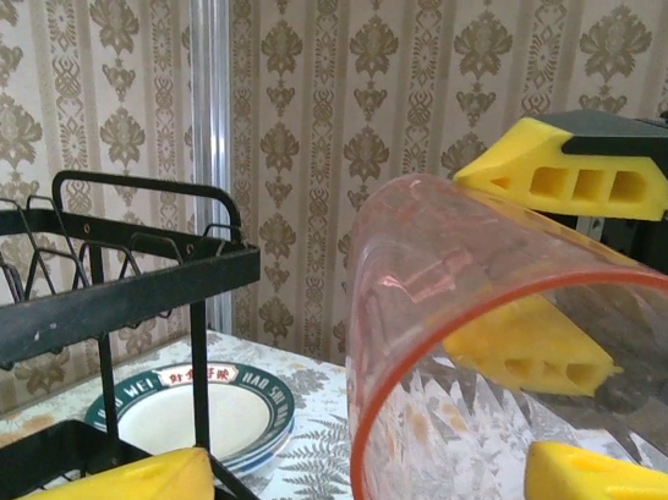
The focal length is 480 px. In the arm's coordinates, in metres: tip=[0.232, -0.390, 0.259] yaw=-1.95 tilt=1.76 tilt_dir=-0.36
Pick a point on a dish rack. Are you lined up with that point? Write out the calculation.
Dish rack: at (25, 329)
Going straight down, the gripper lands at: (365, 468)
Gap right in the image: about -0.107 m
Gap up in the image: about 0.057 m
Image right, in the arm's axes = (cos(yaw), sin(yaw)) = (cos(-1.95), sin(-1.95)) = (-0.370, -0.929)
Image up, in the arm's axes = (-sin(yaw), cos(yaw)) = (0.929, -0.370)
Move = gap right * image right + gap up * image up = -0.107 * (-0.370, -0.929) + 0.057 * (0.929, -0.370) = (0.093, 0.078) m
Target = tip + move = (0.232, -0.390) + (0.093, 0.078) = (0.325, -0.312) m
Length of the move = sqrt(0.093^2 + 0.078^2) = 0.121 m
Lined up (within 0.02 m)? 0.121 >= 0.02, so no
